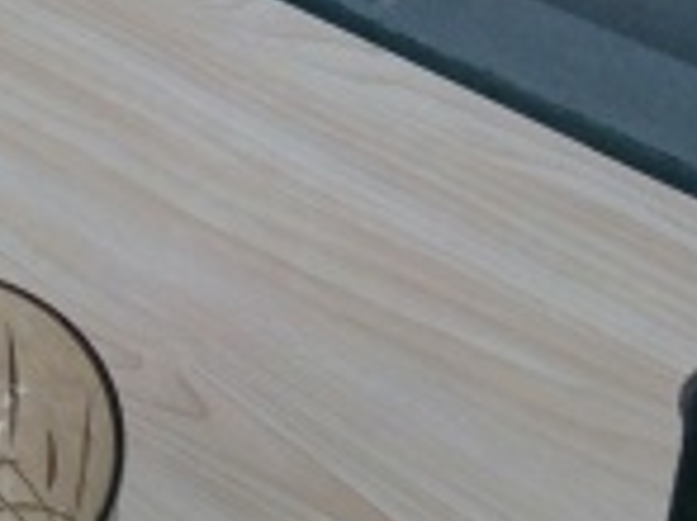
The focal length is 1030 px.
Input: Compute the norm of the vector from the spot at column 253, row 357 to the mug at pixel column 49, row 442. Round it. Use a full sentence.
Output: A straight line from the spot at column 253, row 357 to the mug at pixel column 49, row 442 would be 4 inches long.
Input: Not the pixel distance, the real one: how far is the spot at column 452, row 504 from the spot at column 49, row 130? Round it. Use a full sentence.
Output: As the crow flies, the spot at column 452, row 504 to the spot at column 49, row 130 is 7 inches.
Input: I'd like the distance from the camera to the mug at pixel column 49, row 442. Round it. Use a full sentence.
Output: The mug at pixel column 49, row 442 sits 8 inches from the camera.
Input: Which is further off, the spot at column 49, row 130 or the spot at column 253, row 357? Use a full sentence.
Output: Of the spot at column 49, row 130 and the spot at column 253, row 357, the one with the larger depth is the spot at column 49, row 130.
Input: How far is the spot at column 192, row 352 located from the spot at column 16, row 220? Round it. Use a full sentence.
Output: distance from the spot at column 192, row 352 to the spot at column 16, row 220 is roughly 3 inches
